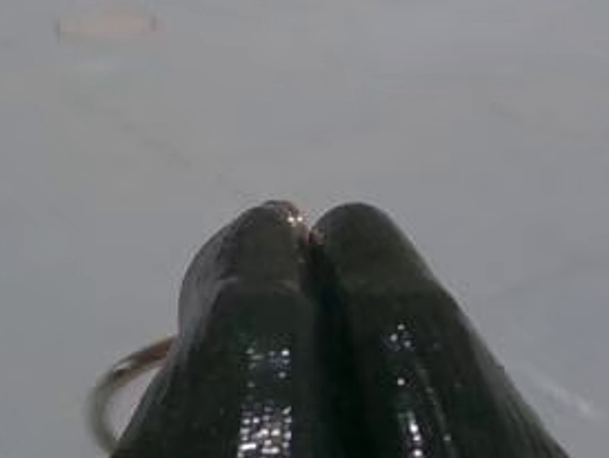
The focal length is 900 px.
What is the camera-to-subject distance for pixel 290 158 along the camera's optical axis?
0.944 ft

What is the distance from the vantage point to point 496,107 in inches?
12.91

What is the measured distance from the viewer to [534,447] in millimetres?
66

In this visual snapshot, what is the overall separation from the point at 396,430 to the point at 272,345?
0.036 ft

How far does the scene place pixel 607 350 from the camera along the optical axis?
8.15 inches

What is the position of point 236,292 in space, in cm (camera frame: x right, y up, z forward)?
(-0.6, -0.5, 7.4)

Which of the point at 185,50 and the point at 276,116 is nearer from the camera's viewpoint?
the point at 276,116

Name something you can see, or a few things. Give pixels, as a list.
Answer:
- ring [121, 394]

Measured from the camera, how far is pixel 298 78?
13.86 inches

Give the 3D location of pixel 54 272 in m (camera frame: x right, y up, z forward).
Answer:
(-0.065, -0.011, 0.225)

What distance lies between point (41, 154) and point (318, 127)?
9.5cm

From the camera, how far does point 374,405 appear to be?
0.066 m

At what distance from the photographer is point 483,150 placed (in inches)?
11.65

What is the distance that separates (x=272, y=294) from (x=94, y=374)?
12.7cm

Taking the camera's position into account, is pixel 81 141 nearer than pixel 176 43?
Yes

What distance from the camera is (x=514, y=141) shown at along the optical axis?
0.303 m

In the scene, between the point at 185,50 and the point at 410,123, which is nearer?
the point at 410,123

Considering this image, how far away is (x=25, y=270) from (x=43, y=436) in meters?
0.064
